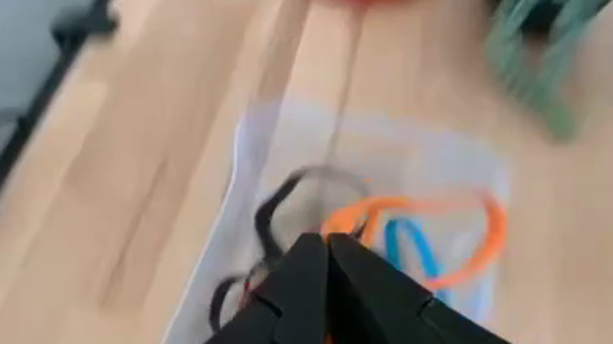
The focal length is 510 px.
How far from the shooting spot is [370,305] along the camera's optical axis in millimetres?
74

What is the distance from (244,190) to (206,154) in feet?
0.138

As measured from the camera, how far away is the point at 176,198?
1.119 ft

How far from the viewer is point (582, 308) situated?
29.3 centimetres

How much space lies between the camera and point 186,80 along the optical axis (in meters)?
0.394

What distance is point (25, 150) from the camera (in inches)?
14.51

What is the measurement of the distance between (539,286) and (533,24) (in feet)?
0.584

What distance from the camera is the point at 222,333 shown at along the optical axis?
2.52 inches

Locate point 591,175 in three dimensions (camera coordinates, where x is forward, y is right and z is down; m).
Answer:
(0.334, 0.180, 0.002)

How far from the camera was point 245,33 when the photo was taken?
1.367 ft

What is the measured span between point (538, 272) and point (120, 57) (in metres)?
0.344

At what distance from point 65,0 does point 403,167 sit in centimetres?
170.6

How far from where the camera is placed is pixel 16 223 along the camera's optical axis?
1.106 feet

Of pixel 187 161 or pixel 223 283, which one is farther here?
pixel 187 161

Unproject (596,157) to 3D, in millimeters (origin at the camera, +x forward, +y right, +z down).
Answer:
(340, 186, -9)

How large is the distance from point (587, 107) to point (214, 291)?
0.914ft

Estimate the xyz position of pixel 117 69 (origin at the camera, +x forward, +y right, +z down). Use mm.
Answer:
(406, -155, -83)

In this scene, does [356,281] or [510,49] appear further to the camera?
[510,49]

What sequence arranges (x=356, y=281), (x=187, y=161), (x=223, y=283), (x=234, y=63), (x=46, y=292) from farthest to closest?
(x=234, y=63), (x=187, y=161), (x=46, y=292), (x=223, y=283), (x=356, y=281)

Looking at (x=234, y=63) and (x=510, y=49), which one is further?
(x=234, y=63)

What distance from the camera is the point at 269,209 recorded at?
0.319m

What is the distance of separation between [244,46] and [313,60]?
59mm

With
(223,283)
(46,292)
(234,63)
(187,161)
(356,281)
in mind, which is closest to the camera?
(356,281)
